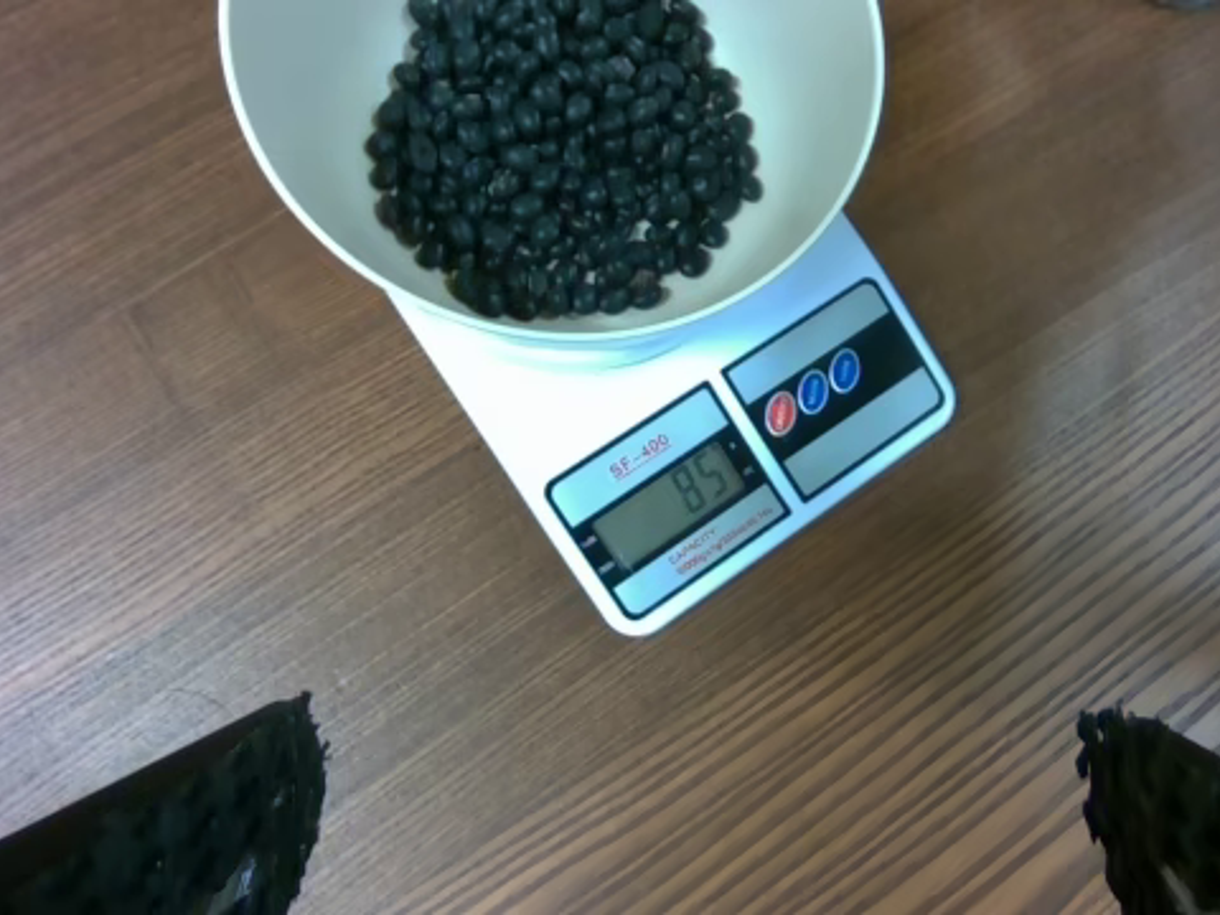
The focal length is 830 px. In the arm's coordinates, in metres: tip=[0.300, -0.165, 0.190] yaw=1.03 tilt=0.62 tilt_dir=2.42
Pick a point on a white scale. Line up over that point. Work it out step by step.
White scale: pixel (679, 456)
Where the gripper would land: (649, 639)
Error right in the image ≈ 0.008 m
Error up in the image ≈ 0.062 m
Image right, in the arm's axes = (cos(yaw), sin(yaw)) = (cos(1.03), sin(1.03)) = (0.515, 0.857)
Image up, in the arm's axes = (-sin(yaw), cos(yaw)) = (-0.857, 0.515)
Move = error right × image right + error up × image up = 0.008 × (0.515, 0.857) + 0.062 × (-0.857, 0.515) = (-0.049, 0.039) m
Goal = tip + move = (0.300, -0.165) + (-0.049, 0.039) = (0.251, -0.126) m
Length of the move = √((-0.049)² + 0.039²) = 0.063 m
Already lined up (within 0.02 m)? 0.063 ≥ 0.02, so no
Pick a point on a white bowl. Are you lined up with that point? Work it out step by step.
White bowl: pixel (311, 49)
Where the gripper would land: (649, 639)
Error right in the image ≈ -0.102 m
Error up in the image ≈ 0.166 m
Image right, in the arm's axes = (cos(yaw), sin(yaw)) = (cos(1.03), sin(1.03)) = (0.515, 0.857)
Image up, in the arm's axes = (-sin(yaw), cos(yaw)) = (-0.857, 0.515)
Move = error right × image right + error up × image up = -0.102 × (0.515, 0.857) + 0.166 × (-0.857, 0.515) = (-0.195, -0.002) m
Goal = tip + move = (0.300, -0.165) + (-0.195, -0.002) = (0.105, -0.167) m
Length of the move = √((-0.195)² + (-0.002)²) = 0.195 m
Lined up (within 0.02 m)? 0.195 ≥ 0.02, so no
